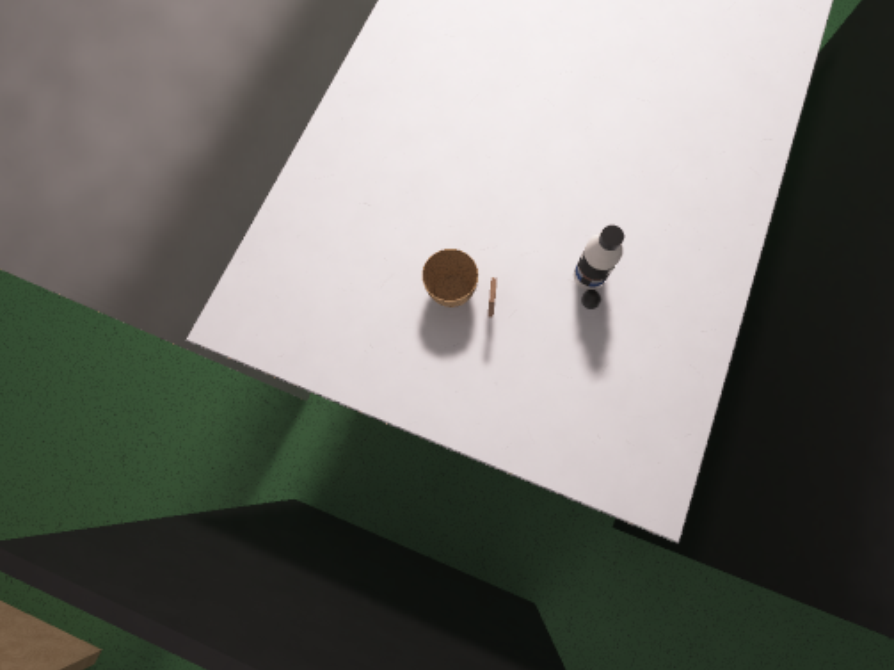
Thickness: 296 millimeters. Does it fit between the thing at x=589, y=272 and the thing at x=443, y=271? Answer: no
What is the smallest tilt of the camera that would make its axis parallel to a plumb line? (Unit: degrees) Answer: 16
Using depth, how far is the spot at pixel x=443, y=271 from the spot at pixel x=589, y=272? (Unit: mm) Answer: 214
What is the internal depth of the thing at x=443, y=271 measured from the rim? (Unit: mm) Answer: 59
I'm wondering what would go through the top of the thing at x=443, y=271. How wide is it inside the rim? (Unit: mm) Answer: 77
